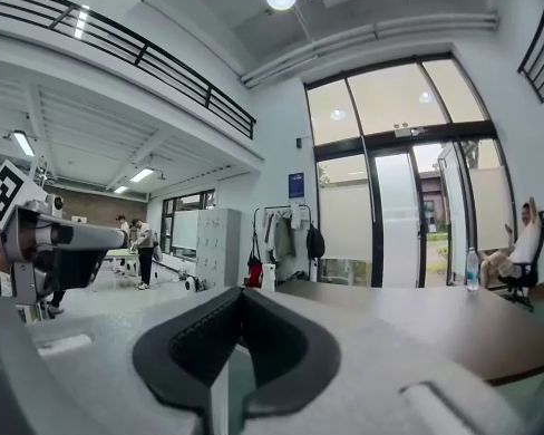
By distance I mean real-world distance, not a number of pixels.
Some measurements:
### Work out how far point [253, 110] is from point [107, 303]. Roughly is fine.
~4.8 m

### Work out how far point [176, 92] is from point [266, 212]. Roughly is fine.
~2.2 m

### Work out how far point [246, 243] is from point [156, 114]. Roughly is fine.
~2.7 m

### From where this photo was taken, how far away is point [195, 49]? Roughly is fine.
~2.0 m

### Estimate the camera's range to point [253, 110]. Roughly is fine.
~3.5 m

